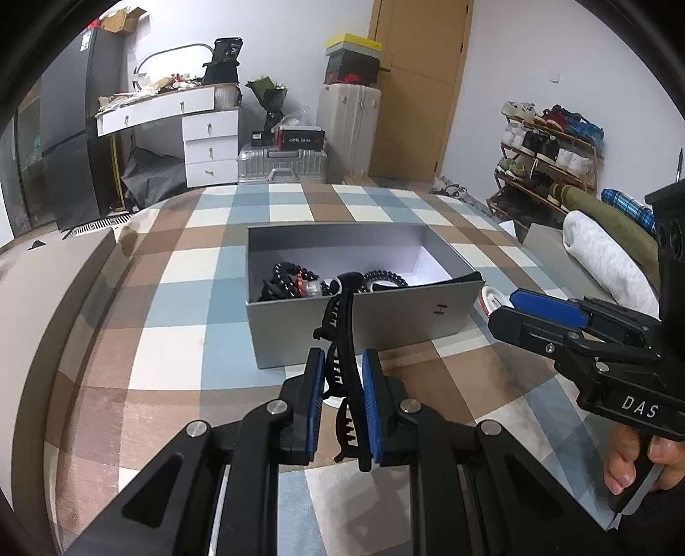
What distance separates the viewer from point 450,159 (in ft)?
6.79

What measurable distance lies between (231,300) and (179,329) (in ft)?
0.19

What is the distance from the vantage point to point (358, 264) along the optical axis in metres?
0.27

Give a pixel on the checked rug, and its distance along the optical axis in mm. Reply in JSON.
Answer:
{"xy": [171, 342], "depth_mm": 184}

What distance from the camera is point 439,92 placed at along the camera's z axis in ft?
5.57

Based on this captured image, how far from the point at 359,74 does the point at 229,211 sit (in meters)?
1.54

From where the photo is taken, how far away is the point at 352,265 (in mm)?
270

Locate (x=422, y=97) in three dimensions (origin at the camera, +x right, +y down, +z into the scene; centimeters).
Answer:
(67.9, -165.5, 171.3)

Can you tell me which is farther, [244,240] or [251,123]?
[251,123]

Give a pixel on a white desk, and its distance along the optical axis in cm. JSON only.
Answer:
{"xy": [171, 111], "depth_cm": 98.3}

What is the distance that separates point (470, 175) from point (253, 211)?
2.12 meters

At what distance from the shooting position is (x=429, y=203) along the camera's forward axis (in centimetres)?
52.6

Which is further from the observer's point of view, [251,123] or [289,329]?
[251,123]

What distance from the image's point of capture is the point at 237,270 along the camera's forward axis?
26.8 centimetres

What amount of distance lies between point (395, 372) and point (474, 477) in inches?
5.58

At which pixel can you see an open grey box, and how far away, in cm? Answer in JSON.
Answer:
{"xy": [428, 312], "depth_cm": 19.7}

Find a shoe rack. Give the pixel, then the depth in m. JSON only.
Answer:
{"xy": [544, 158], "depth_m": 0.960}

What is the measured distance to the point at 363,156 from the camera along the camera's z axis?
151.2 cm

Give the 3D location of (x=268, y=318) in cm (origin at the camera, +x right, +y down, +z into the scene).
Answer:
(-4.4, 1.6, 15.2)

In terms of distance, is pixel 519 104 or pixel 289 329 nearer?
pixel 289 329

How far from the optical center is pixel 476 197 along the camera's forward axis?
1.88 m
